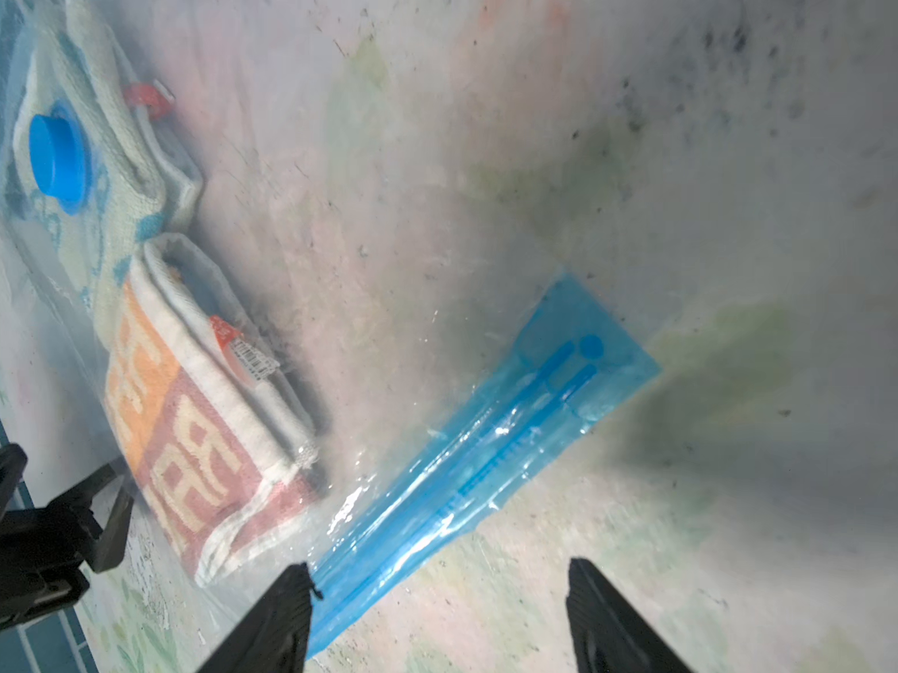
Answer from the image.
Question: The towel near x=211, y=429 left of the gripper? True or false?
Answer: True

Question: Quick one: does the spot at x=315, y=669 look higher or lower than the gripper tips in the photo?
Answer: Lower

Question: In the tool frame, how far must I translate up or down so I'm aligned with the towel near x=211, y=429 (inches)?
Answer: down by 0.8

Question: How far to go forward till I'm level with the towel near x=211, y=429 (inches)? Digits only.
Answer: 3.3

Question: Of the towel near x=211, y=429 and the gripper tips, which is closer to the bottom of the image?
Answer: The gripper tips

